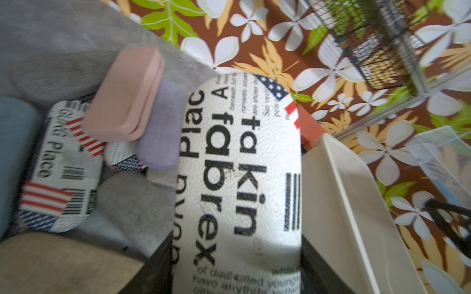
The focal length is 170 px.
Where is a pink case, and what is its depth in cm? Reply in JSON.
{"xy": [116, 117], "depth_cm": 20.9}
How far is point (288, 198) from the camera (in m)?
0.071
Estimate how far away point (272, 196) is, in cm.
7.0
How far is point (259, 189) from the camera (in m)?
0.070
